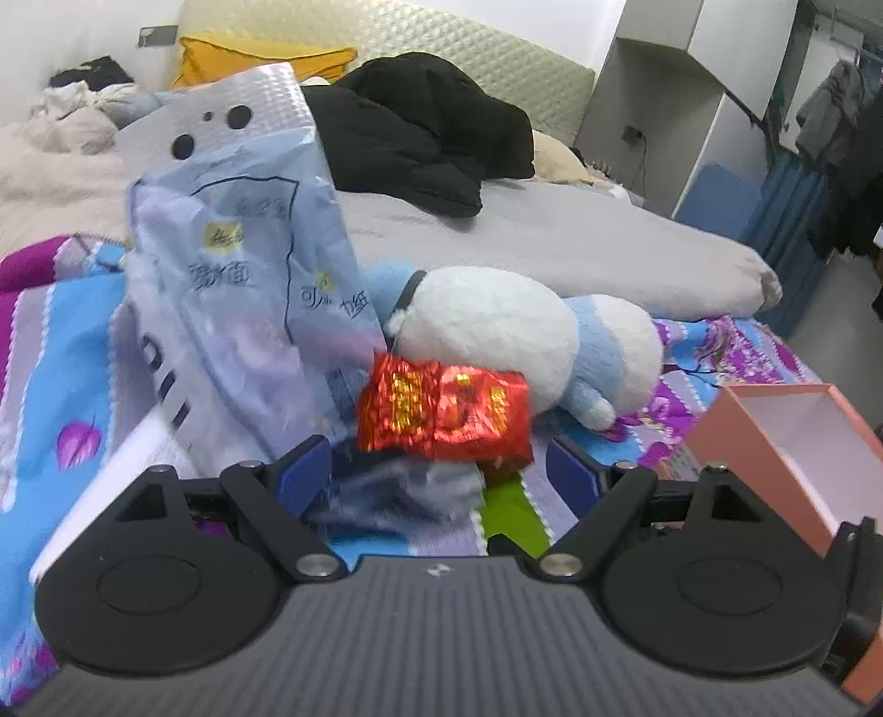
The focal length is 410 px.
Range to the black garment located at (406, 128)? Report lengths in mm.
around 544 millimetres
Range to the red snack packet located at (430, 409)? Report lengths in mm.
around 224 millimetres
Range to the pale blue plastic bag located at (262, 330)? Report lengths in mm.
around 220 millimetres
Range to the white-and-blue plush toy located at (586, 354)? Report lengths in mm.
around 302 millimetres
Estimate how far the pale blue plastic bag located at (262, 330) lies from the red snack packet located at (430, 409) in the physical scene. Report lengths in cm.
around 10.5 centimetres
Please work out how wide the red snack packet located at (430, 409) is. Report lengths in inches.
around 2.2 inches
